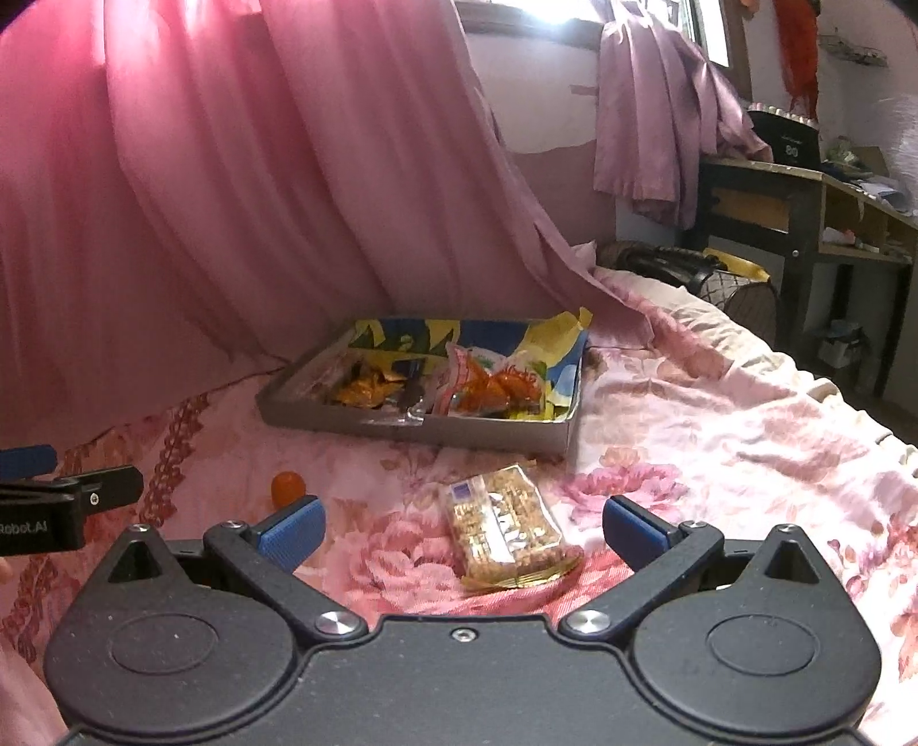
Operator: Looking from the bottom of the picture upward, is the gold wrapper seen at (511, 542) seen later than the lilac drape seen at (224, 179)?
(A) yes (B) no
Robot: B
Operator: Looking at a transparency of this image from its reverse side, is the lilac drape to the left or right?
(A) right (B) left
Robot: A
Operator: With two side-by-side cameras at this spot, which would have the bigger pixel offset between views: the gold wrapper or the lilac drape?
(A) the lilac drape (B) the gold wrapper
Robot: B
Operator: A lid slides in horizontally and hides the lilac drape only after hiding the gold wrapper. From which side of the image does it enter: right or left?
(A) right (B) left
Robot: A
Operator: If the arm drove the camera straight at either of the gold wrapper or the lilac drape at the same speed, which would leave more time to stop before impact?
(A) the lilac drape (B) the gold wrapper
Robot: A
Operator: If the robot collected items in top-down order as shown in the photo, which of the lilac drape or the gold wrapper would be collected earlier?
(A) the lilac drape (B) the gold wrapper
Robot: A
